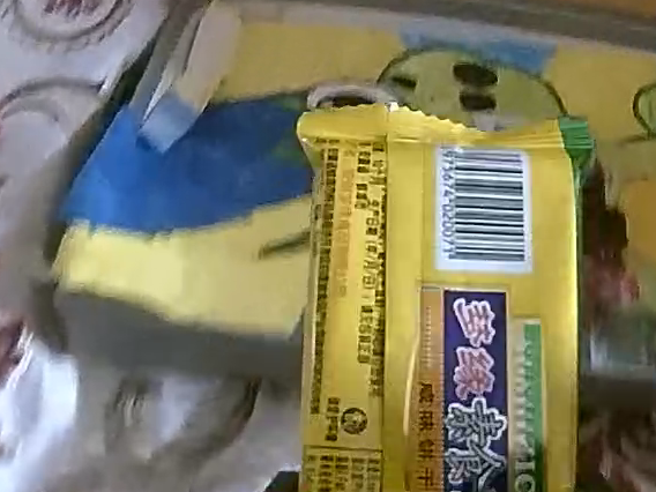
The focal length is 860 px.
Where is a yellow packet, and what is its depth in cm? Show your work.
Location: (440, 336)
Endpoints: (303, 393), (577, 403)
Size in pixels = √((577 - 303)² + (403 - 393)²) = 274 px
Real size ≈ 4.6 cm
Depth = focal length · real size / size in pixels = 860 · 4.6 / 274 = 14.4 cm
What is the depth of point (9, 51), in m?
0.34
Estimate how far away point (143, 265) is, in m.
0.33
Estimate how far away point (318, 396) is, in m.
0.14
